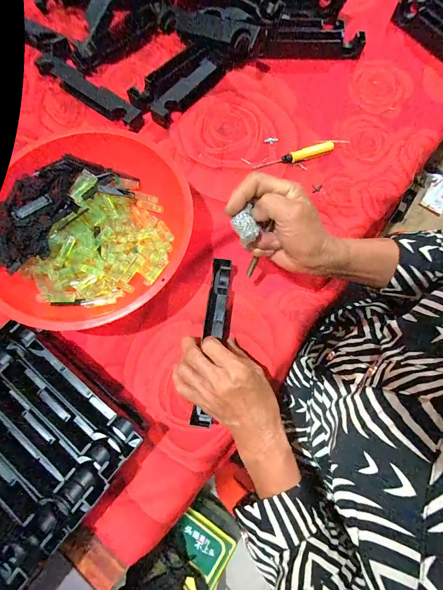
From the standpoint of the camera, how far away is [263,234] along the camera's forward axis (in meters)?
0.299

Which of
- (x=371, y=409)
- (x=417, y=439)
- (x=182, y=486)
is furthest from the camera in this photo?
(x=182, y=486)

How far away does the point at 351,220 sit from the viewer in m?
0.426

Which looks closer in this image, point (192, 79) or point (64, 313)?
point (64, 313)

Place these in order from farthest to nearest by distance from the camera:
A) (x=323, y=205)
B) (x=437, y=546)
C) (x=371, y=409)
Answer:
(x=323, y=205) → (x=371, y=409) → (x=437, y=546)

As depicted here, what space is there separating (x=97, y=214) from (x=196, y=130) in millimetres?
209

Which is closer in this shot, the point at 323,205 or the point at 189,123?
the point at 323,205

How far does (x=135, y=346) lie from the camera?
0.377 m

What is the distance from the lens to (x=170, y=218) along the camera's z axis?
0.381 metres

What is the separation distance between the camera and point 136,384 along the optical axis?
0.363 metres

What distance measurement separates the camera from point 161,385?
1.195 feet

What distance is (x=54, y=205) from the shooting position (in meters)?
0.369

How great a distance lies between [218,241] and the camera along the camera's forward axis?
1.344 ft

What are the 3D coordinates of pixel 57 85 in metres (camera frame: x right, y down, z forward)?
(-0.255, -0.327, 0.467)

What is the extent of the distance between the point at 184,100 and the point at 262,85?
13.6 centimetres

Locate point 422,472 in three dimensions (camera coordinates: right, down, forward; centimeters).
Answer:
(11.9, 10.5, 17.7)

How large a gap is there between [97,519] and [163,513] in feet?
0.232

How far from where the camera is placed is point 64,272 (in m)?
0.370

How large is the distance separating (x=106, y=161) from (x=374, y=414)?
1.352ft

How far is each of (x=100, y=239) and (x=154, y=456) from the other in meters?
0.270

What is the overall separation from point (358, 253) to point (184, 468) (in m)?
0.300

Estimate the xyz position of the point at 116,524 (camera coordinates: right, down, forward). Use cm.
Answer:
(-11.3, 24.7, 32.0)
